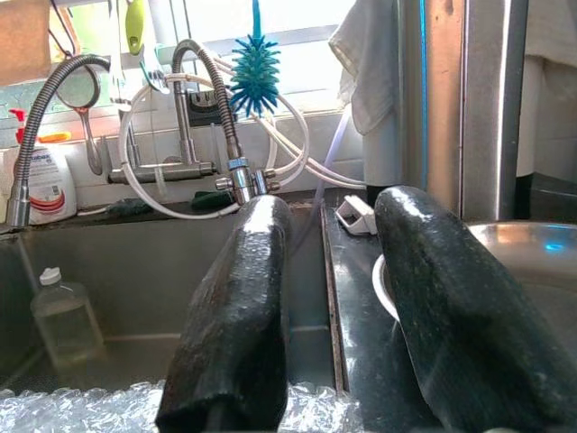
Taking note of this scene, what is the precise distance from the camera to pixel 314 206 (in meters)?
0.540

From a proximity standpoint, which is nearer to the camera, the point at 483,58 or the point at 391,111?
the point at 483,58

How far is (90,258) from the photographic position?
602mm

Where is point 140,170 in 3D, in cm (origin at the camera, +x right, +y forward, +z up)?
(-23.2, 57.5, 6.6)

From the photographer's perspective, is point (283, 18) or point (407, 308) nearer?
point (407, 308)

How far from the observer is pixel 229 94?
0.419 metres

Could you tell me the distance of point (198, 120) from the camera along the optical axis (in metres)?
0.596

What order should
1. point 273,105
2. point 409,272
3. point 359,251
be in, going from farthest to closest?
point 273,105
point 359,251
point 409,272

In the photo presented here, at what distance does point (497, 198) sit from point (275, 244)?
33.5 cm

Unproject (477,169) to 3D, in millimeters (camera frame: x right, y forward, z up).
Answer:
(179, 331, 40)

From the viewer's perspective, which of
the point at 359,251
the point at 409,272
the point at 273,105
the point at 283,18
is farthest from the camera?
the point at 283,18

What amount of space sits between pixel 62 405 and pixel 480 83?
36.7cm

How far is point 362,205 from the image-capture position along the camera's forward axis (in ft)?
1.322

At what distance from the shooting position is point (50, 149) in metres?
0.601

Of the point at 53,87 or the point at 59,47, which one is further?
the point at 59,47

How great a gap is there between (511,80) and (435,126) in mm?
72

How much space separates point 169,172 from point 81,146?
0.661 ft

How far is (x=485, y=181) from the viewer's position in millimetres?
332

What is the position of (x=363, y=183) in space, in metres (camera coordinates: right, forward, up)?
(0.112, 0.511, 0.041)

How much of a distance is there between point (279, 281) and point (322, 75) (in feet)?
2.030

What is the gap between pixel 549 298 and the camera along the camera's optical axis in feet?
0.737

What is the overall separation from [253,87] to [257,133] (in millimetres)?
179

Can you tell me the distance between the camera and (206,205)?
57.3cm
